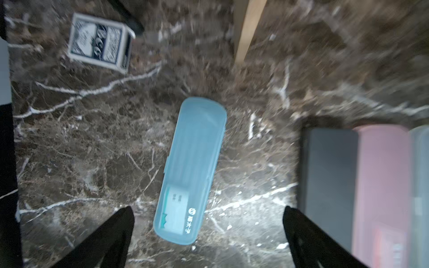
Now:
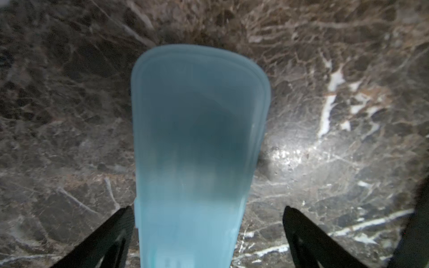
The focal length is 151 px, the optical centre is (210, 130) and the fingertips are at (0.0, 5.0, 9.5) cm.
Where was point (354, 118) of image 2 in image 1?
[261, 132]
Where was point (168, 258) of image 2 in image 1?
[175, 193]
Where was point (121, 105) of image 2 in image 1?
[171, 116]
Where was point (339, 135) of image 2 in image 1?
[257, 139]
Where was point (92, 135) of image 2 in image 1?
[154, 126]
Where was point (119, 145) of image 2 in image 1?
[164, 133]
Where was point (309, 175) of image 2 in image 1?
[247, 157]
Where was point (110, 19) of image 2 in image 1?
[176, 87]
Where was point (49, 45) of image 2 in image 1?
[151, 91]
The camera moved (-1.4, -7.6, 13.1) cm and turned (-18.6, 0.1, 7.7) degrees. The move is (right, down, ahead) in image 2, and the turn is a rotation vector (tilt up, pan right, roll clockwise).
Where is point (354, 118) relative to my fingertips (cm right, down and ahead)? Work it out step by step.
In image 1: (261, 132)
Lens distortion: small
Without the rotation = (261, 132) rotated by (18.6, -0.1, -7.7) degrees = (260, 74)
Parallax in x = 260 - 354 = -94 px
Pixels from centre = 260 - 210 = 50 px
Depth = (focal length * move right - pixels from centre * move ahead) / parallax = (151 * (-1.4) - 50 * 13.1) / (-94) = (-211.4 - 655) / (-94) = -866.4 / (-94) = 9.2 cm
Right of the camera = (x - centre x) * depth / focal length = (354 - 210) * 9.2 / 151 = 8.8 cm
Down from the camera = (y - centre y) * depth / focal length = (118 - 130) * 9.2 / 151 = -0.7 cm
From the fingertips = (right, down, depth) - fingertips = (8.8, -0.7, 9.2) - (0.0, 5.0, 9.5) = (8.8, -5.7, -0.3) cm
Between the fingers? no
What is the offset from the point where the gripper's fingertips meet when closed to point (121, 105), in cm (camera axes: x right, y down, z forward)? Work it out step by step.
In image 1: (171, 116)
Lens distortion: small
Without the rotation = (171, 116) rotated by (18.6, -0.1, -7.7) degrees = (162, 69)
Parallax in x = 162 - 121 = 41 px
Pixels from centre = 162 - 210 = -48 px
Depth = (focal length * move right - pixels from centre * move ahead) / parallax = (151 * (-1.4) - (-48) * 13.1) / 41 = (-211.4 - (-628.8)) / 41 = 417.4 / 41 = 10.2 cm
Right of the camera: about -6.0 cm
Down from the camera: about -1.5 cm
From the fingertips = (right, down, depth) - fingertips = (-6.0, -1.5, 10.2) - (0.0, 5.0, 9.5) = (-6.0, -6.5, 0.7) cm
Between the fingers? no
